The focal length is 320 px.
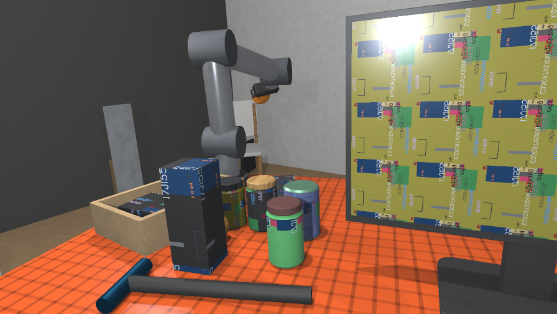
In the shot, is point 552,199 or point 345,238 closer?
point 552,199

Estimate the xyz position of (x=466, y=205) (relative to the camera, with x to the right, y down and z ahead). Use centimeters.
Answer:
(26.2, 6.7, 44.7)

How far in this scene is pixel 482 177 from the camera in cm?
43.1

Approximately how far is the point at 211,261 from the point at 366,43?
1.414 ft

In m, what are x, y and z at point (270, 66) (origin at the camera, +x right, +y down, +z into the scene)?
(-0.027, -0.316, 1.120)

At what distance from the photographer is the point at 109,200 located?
749 mm

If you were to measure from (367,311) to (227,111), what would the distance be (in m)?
0.663

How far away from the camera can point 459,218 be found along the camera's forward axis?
0.455 meters

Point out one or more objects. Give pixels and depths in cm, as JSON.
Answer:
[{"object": "jar", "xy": [259, 199], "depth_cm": 68.1}, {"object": "hammer", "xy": [197, 288], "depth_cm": 49.1}]

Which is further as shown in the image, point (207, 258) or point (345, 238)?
point (345, 238)

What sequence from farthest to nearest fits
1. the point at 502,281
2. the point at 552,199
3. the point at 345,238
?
the point at 345,238 > the point at 502,281 > the point at 552,199

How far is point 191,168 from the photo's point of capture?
20.42 inches

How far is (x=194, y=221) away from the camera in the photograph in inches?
21.16

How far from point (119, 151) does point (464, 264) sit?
1.964 meters

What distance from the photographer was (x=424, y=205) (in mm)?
470

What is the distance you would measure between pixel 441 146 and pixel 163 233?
53.6 cm

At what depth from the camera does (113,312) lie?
0.477 m

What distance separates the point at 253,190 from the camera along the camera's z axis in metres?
0.683
